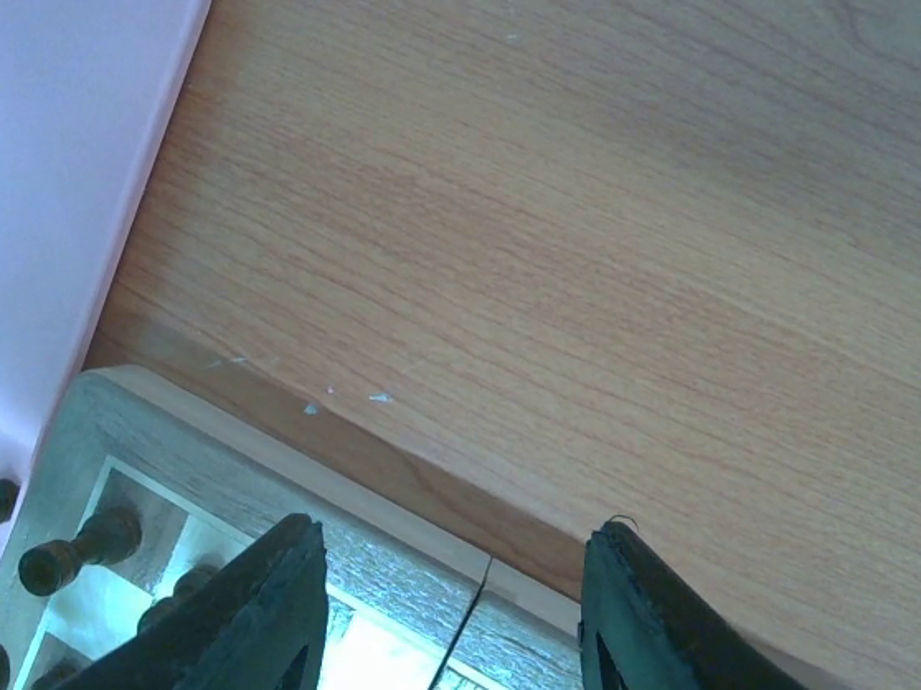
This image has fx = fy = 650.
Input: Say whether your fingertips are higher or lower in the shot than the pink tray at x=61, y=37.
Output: Lower
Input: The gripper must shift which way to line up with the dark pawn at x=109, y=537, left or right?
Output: Left
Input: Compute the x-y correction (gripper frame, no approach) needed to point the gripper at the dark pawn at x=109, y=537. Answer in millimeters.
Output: Left 105 millimeters / down 68 millimeters
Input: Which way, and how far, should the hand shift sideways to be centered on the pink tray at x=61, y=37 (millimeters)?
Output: Left 141 millimeters
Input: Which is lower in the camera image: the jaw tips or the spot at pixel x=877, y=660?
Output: The spot at pixel x=877, y=660
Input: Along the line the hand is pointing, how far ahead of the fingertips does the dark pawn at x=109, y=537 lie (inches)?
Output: 2.8 inches
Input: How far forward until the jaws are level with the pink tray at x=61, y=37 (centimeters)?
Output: 17.1 centimeters
